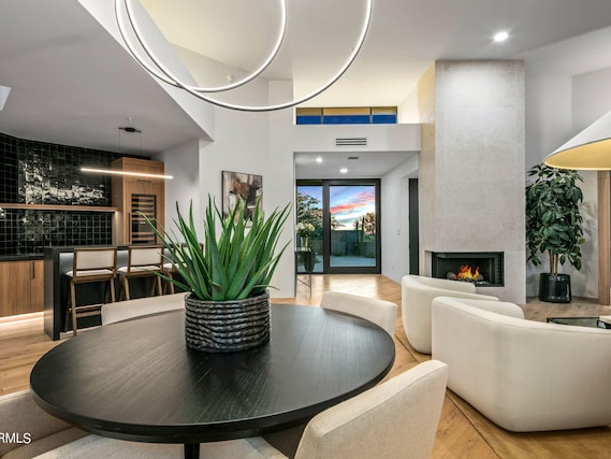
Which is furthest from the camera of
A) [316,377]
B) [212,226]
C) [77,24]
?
[77,24]

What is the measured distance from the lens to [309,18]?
13.2 feet

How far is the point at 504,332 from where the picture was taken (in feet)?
6.31

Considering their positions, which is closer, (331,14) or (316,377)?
(316,377)

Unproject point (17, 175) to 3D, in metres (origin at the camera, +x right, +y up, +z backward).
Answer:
(-4.25, 0.79, -5.04)

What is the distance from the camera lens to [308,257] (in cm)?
677

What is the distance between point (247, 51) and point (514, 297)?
16.8ft

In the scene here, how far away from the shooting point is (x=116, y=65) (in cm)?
282

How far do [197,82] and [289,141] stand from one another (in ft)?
5.26

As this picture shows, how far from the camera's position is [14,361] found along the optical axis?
304 cm

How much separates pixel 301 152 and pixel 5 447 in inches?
201

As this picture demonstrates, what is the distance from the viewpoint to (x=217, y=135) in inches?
201

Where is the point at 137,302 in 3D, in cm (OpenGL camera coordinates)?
(-88, -38, -181)

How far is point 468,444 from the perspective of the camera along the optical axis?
73.7 inches

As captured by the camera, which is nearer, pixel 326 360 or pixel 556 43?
pixel 326 360

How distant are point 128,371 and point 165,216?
530 cm

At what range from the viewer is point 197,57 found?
16.0 feet

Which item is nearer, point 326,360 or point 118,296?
point 326,360

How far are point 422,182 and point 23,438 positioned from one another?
215 inches

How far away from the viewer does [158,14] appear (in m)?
3.98

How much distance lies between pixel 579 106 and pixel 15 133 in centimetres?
841

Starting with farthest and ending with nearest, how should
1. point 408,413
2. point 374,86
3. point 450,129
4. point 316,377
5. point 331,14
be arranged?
1. point 374,86
2. point 450,129
3. point 331,14
4. point 316,377
5. point 408,413

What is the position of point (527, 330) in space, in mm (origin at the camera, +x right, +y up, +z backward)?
(1184, -539, -1888)
